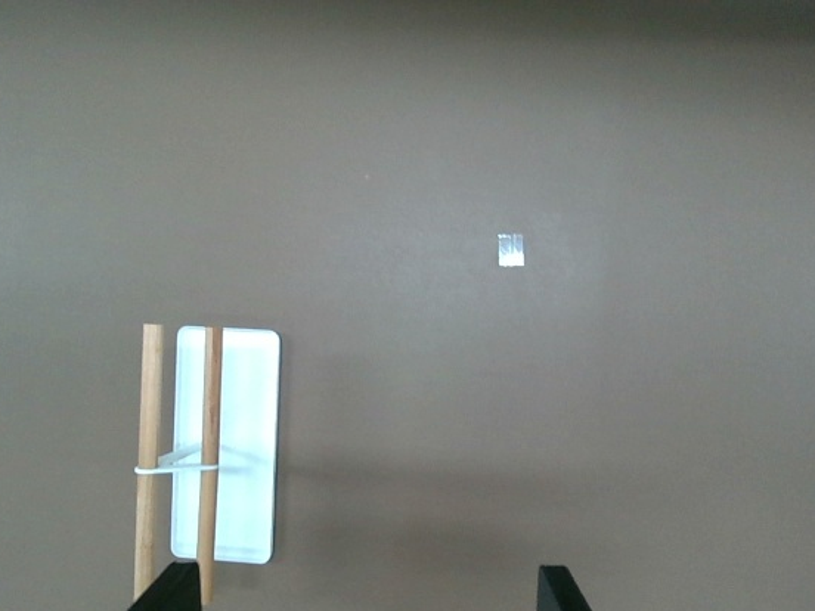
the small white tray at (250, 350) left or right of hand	Left.
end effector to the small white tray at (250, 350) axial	16.4 in.
